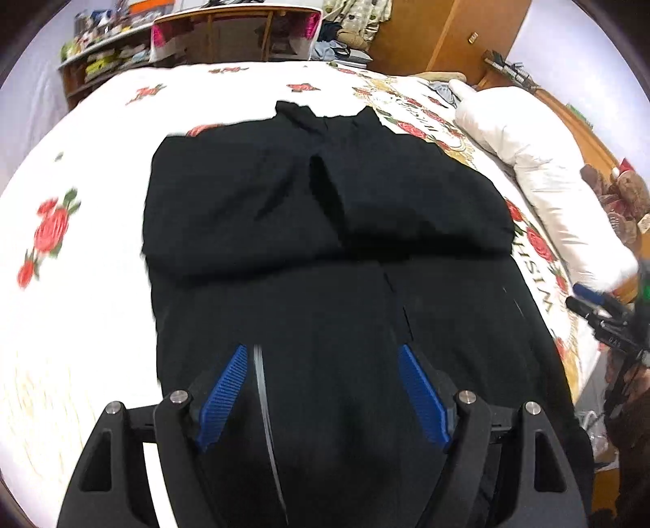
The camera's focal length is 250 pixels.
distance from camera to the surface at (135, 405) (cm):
16.4
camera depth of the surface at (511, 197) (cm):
54.1
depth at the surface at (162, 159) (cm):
22.4
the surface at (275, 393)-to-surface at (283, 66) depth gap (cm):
56.0
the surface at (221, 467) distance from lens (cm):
13.8
